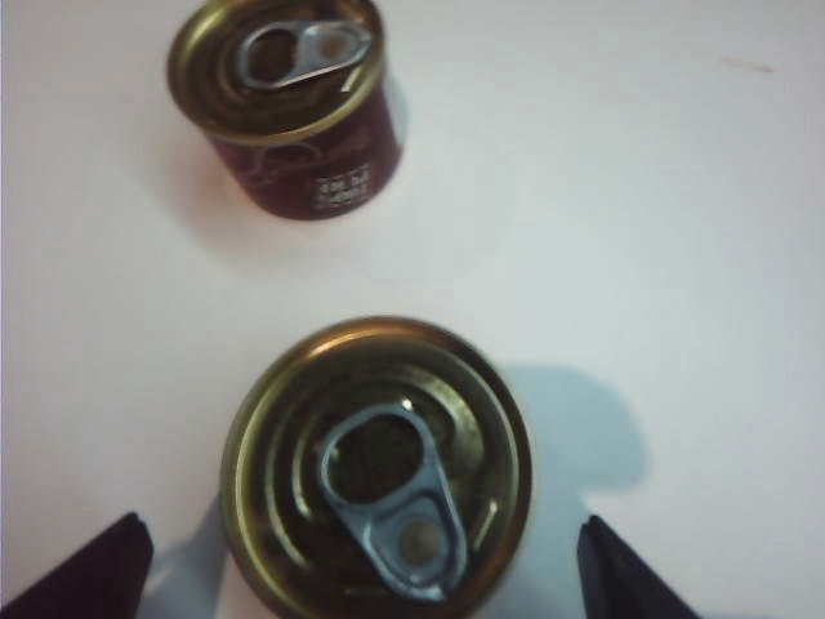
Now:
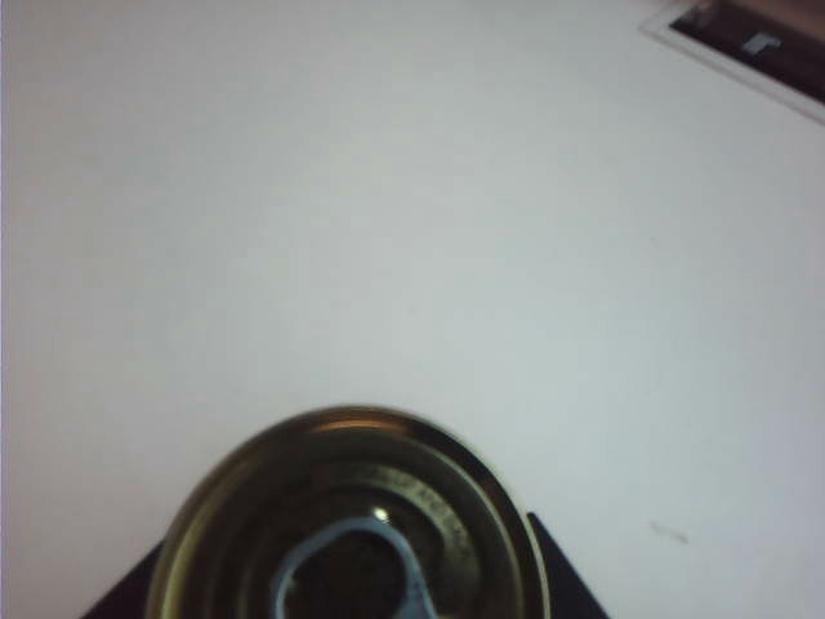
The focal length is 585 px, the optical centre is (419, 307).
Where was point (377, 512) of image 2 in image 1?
moved
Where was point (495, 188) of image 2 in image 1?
out of view
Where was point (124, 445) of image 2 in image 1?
[88, 66]
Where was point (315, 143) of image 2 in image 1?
out of view
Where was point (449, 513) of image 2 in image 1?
moved
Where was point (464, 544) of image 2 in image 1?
moved
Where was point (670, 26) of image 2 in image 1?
out of view
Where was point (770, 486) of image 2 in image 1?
out of view
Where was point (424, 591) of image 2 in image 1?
moved
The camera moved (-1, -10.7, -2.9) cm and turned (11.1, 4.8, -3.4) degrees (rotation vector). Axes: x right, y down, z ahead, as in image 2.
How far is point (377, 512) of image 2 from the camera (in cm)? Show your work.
Same point in image 1: it moved, so can't triangulate
Depth by eye ≈ 8.4 cm
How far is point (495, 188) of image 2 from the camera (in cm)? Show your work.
Same point in image 1: out of view, so can't triangulate
Depth by eye ≈ 31.2 cm
